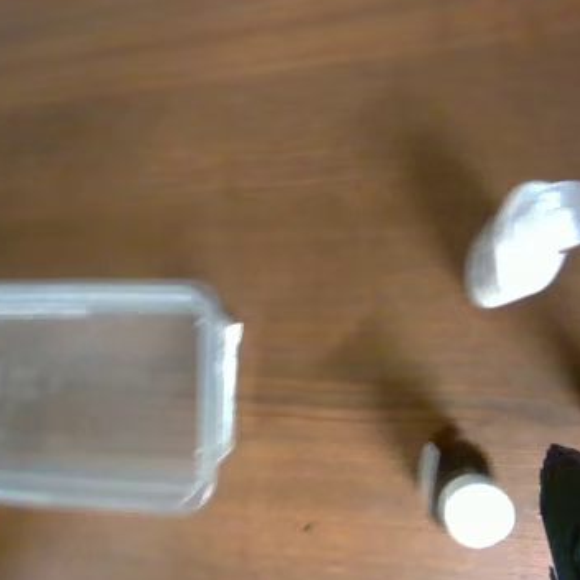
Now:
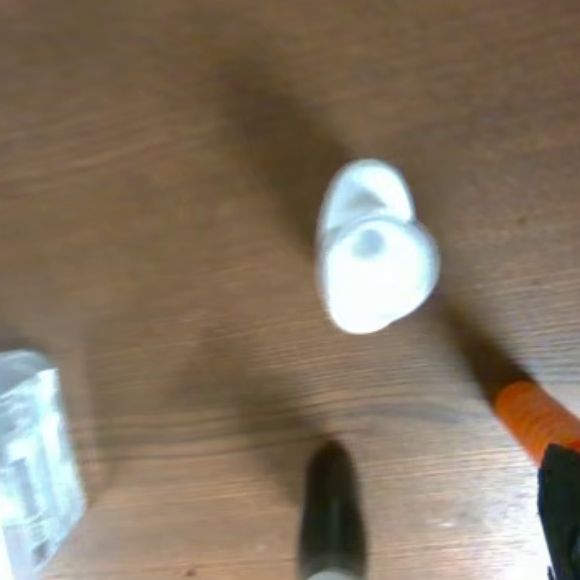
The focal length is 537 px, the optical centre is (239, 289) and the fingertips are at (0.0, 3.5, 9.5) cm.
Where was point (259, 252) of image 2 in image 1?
[417, 267]
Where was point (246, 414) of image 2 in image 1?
[382, 392]
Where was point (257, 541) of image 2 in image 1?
[374, 505]
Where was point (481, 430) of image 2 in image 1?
[578, 435]
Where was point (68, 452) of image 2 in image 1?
[234, 397]
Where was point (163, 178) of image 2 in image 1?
[353, 203]
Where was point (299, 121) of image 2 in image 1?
[462, 178]
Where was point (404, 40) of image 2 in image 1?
[547, 136]
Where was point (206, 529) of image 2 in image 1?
[330, 488]
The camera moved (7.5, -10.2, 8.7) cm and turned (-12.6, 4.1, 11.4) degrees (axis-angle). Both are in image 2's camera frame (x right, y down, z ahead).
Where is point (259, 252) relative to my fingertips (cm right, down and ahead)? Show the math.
Match in image 1: (417, 267)
Lens distortion: small
Corrected for the turn = (417, 267) rotated by (12.6, -4.1, -11.4) degrees = (362, 116)
Disparity in y = 116 − 252 = -136 px
Pixels from centre = 116 − 289 = -173 px
Depth = (focal length × move down − pixels from centre × move ahead) ÷ disparity = (537 × (-10.2) − (-173) × 8.7) ÷ (-136) = (-5477.4 − (-1505.1)) ÷ (-136) = -3972.3 ÷ (-136) = 29.2 cm
Right of the camera = (x − centre x) × depth ÷ focal length = (259 − 239) × 29.2 ÷ 537 = 1.1 cm
Down from the camera = (y − centre y) × depth ÷ focal length = (252 − 289) × 29.2 ÷ 537 = -2.0 cm
From the fingertips = (right, down, depth) − fingertips = (1.1, -2.0, 29.2) − (0.0, 3.5, 9.5) = (1.1, -5.5, 19.7) cm
Is that point where the fingertips would close? no
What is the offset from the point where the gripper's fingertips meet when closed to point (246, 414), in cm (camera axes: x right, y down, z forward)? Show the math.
Match in image 1: (382, 392)
Lens distortion: small
Corrected for the turn = (382, 392) rotated by (12.6, -4.1, -11.4) degrees = (346, 247)
Disparity in y = 247 − 414 = -167 px
Pixels from centre = 247 − 289 = -42 px
Depth = (focal length × move down − pixels from centre × move ahead) ÷ disparity = (537 × (-10.2) − (-42) × 8.7) ÷ (-167) = (-5477.4 − (-365.4)) ÷ (-167) = -5112 ÷ (-167) = 30.6 cm
Right of the camera = (x − centre x) × depth ÷ focal length = (246 − 239) × 30.6 ÷ 537 = 0.4 cm
Down from the camera = (y − centre y) × depth ÷ focal length = (414 − 289) × 30.6 ÷ 537 = 7.1 cm
From the fingertips = (right, down, depth) − fingertips = (0.4, 7.1, 30.6) − (0.0, 3.5, 9.5) = (0.4, 3.6, 21.1) cm
Is that point where the fingertips would close? no
